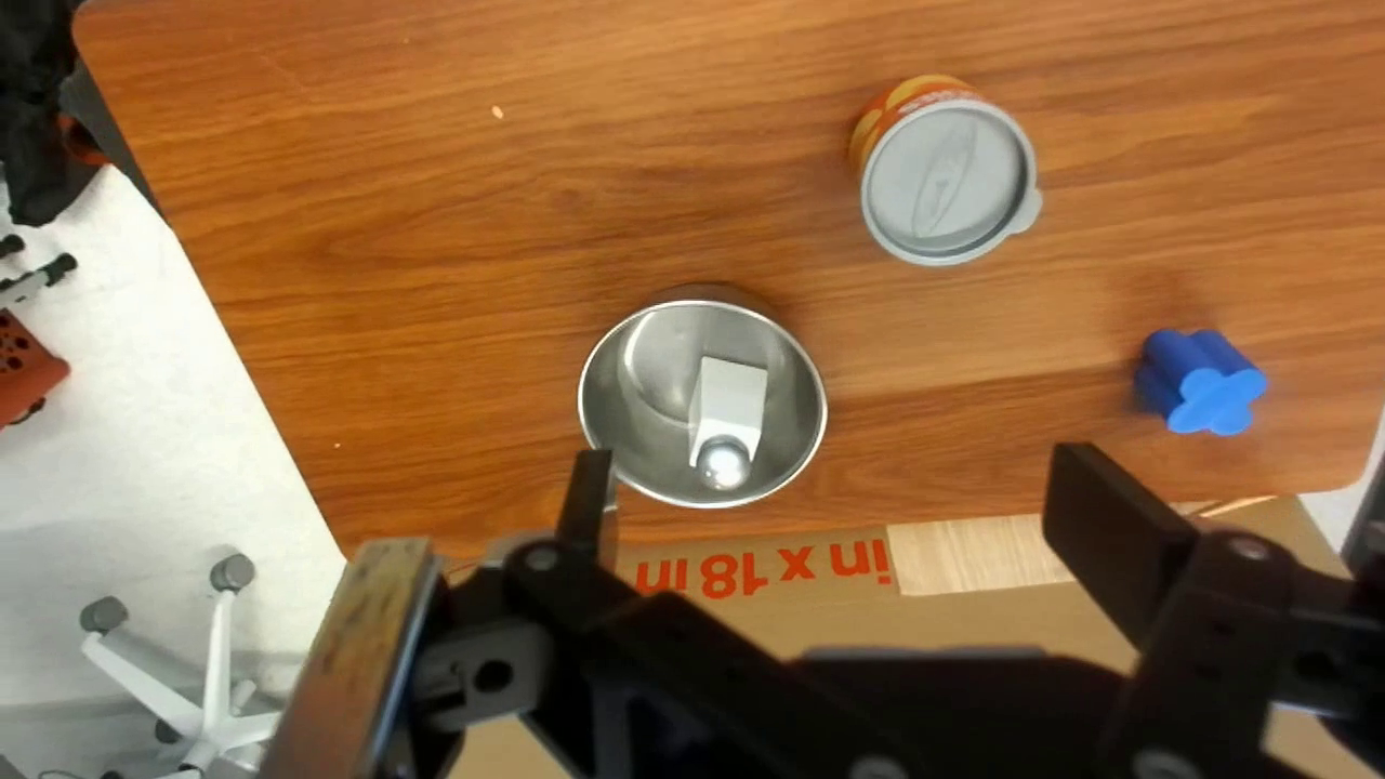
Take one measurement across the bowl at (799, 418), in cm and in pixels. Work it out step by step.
Physical span ≈ 10.6 cm
Edge pixels: (702, 300), (702, 507)
Apparent span = 507 - 300 = 207 px
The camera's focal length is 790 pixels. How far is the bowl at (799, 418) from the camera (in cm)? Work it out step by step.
Depth = focal length · physical span / apparent span = 790 · 10.6 / 207 = 40.5 cm
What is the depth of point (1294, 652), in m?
0.11
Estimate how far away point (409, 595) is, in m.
0.10
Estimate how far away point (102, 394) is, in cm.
132.9
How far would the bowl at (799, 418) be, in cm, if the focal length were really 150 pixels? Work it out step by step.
Depth = focal length · physical span / apparent span = 150 · 10.6 / 207 = 7.7 cm
